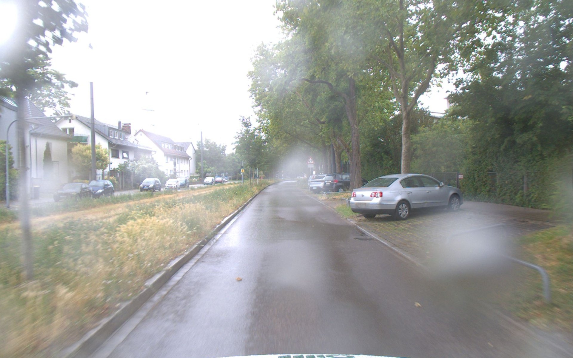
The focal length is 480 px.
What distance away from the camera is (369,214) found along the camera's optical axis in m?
17.2

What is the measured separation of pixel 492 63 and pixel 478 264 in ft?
50.7

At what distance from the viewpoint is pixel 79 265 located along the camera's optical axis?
6408 millimetres

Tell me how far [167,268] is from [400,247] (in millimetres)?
5414

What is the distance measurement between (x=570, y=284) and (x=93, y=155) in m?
51.0

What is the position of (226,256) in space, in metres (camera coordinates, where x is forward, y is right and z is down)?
(9.40, -1.27, 1.49)

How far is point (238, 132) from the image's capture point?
48.2 m

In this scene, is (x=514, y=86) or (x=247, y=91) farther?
(x=247, y=91)

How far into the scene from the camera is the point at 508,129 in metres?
19.4

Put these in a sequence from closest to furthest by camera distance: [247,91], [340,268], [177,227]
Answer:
[340,268] → [177,227] → [247,91]

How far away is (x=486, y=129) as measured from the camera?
2009 centimetres

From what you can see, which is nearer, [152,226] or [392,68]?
[152,226]

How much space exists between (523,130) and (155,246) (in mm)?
16026

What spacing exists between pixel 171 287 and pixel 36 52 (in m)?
3.35

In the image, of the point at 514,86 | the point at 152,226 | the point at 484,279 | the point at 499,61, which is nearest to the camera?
the point at 484,279

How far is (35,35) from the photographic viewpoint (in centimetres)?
543

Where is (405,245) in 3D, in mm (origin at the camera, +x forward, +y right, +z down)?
(11006, 2603, 1505)

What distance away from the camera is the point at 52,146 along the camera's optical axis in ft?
192

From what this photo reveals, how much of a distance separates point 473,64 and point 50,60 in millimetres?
23753

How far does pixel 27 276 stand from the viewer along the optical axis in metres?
5.13

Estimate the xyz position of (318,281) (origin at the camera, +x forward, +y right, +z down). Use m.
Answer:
(7.28, 0.41, 1.51)

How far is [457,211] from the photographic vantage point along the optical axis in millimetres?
17502

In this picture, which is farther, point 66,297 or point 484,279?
point 484,279
